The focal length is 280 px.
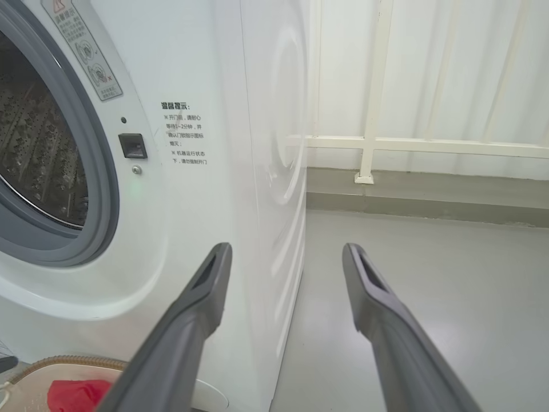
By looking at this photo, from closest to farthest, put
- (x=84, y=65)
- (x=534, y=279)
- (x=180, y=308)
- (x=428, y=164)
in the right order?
(x=180, y=308), (x=84, y=65), (x=534, y=279), (x=428, y=164)

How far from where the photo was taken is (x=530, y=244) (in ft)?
2.60

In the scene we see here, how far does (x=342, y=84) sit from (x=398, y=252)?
0.59 metres

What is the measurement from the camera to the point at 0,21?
0.20m

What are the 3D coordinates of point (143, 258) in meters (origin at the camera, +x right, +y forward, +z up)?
(-0.144, 0.305, -0.057)

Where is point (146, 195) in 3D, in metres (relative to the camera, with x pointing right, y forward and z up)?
(-0.120, 0.260, 0.009)

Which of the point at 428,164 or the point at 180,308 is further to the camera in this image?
the point at 428,164

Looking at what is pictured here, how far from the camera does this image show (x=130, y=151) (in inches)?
9.46

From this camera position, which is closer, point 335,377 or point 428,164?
point 335,377

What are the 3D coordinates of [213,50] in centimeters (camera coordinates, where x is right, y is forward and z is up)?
(-3.8, 17.0, 9.6)

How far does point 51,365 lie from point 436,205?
41.13 inches

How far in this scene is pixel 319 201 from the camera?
3.296 ft

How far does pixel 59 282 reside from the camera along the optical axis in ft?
1.22

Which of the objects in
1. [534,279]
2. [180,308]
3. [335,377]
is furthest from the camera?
[534,279]

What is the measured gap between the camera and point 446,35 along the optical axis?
0.83 m

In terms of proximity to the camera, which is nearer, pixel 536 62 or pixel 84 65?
pixel 84 65

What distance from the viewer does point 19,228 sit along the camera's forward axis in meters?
0.38

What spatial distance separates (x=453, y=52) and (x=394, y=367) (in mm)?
1082

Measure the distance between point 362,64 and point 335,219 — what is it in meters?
0.52

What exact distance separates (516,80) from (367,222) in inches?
25.41

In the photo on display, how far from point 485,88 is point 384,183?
0.44 meters

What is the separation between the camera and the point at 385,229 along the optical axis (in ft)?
2.93

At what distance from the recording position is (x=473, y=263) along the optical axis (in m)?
0.74
